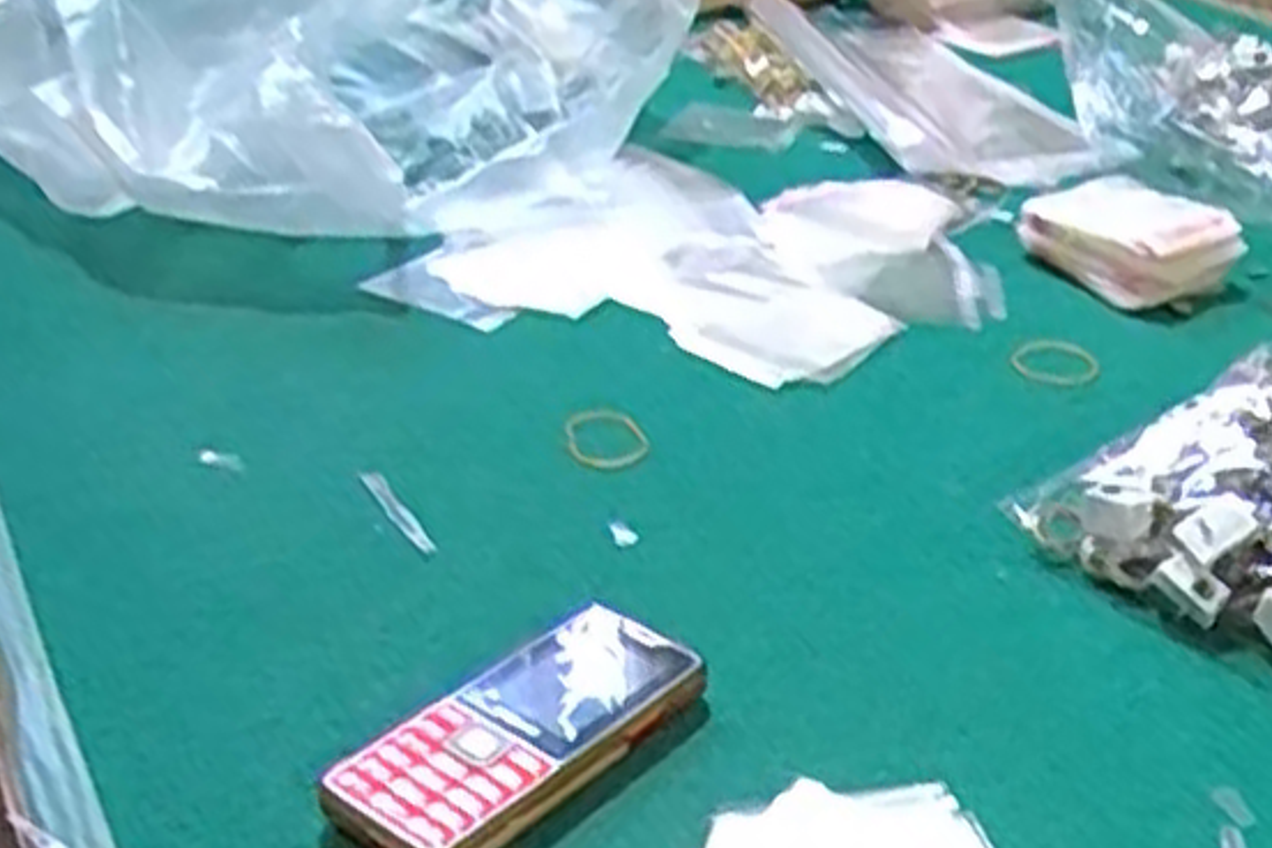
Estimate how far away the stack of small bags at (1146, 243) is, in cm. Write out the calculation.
Endpoints: (1020, 208), (1228, 279)
Physical size ≈ 12.6 cm
Size in the image = √((1228 − 1020)² + (279 − 208)²) = 220 px
Focal length ≈ 1480 px
Distance = focal length × physical size / size in the image = 1480 × 12.6 / 220 = 84.8 cm
